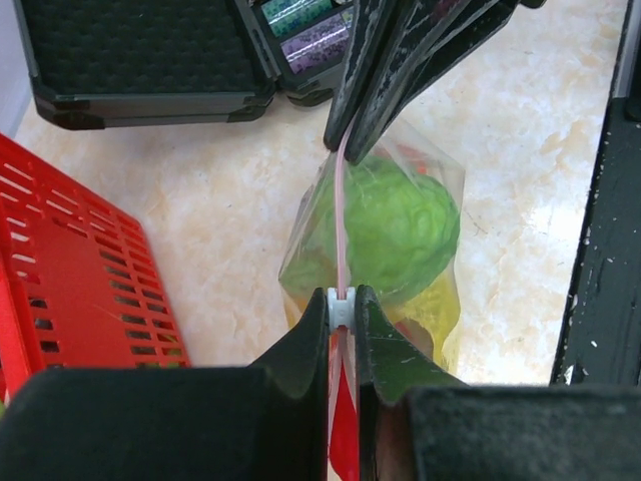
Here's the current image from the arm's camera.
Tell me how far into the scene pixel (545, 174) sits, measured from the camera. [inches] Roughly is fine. roughly 16 in
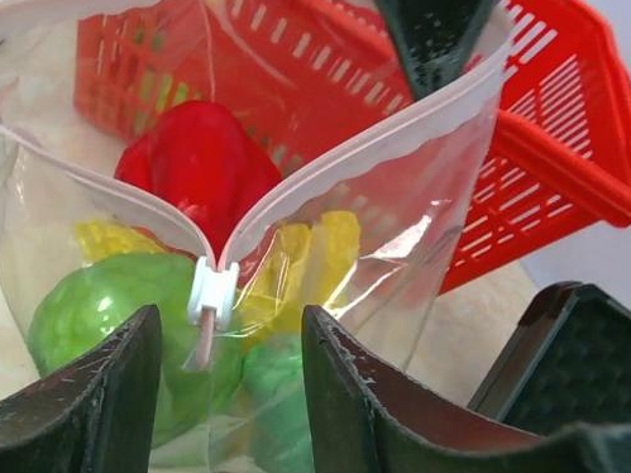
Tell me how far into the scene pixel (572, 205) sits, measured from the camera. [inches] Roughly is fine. roughly 16 in
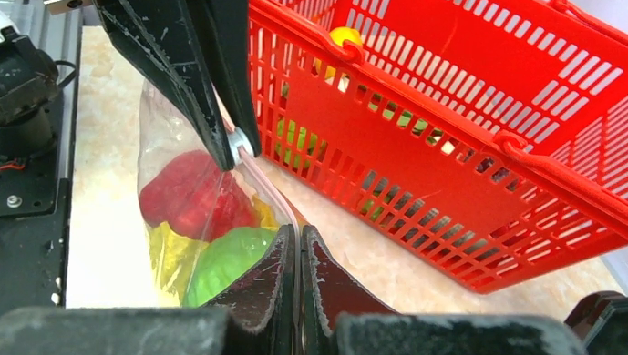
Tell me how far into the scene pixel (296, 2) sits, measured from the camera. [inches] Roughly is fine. roughly 20 in
